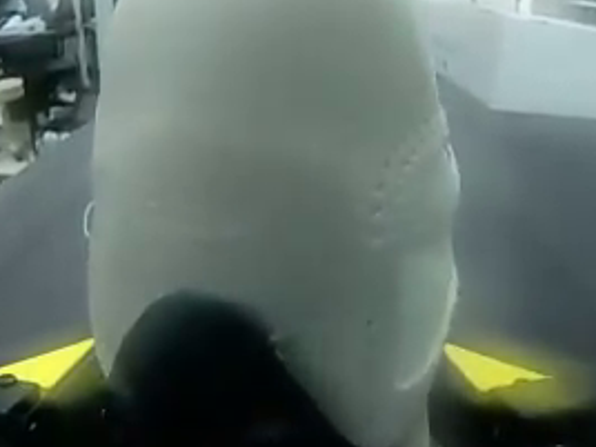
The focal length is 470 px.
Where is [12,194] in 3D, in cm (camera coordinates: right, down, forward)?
(-17.7, -1.5, 25.4)

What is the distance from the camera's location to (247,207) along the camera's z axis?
0.205 feet

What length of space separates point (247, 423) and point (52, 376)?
42mm

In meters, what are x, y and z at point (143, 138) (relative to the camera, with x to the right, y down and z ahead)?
(-0.022, -0.012, 0.063)

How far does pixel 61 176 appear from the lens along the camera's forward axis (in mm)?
279

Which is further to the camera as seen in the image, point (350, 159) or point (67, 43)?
point (67, 43)

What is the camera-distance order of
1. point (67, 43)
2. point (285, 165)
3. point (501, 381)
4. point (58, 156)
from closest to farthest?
point (285, 165), point (501, 381), point (58, 156), point (67, 43)

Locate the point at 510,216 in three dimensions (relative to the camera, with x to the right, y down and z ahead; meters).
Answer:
(0.115, -0.002, 0.235)

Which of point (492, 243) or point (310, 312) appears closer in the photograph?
point (310, 312)

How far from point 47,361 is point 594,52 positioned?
533mm

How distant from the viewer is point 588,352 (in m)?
0.14

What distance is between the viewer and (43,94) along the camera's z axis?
88.29 inches

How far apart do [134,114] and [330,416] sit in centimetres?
5.8

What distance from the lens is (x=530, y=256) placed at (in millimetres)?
200

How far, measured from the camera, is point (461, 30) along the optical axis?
0.52 metres

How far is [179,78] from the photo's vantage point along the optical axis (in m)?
0.06

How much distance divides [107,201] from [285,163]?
0.03m

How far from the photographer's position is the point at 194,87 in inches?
2.37

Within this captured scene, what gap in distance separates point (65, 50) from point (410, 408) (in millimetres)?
2673

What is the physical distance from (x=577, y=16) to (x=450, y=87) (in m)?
4.92

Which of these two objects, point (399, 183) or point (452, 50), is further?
point (452, 50)

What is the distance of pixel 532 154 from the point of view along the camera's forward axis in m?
0.33

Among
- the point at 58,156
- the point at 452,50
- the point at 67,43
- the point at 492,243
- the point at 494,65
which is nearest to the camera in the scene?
the point at 492,243
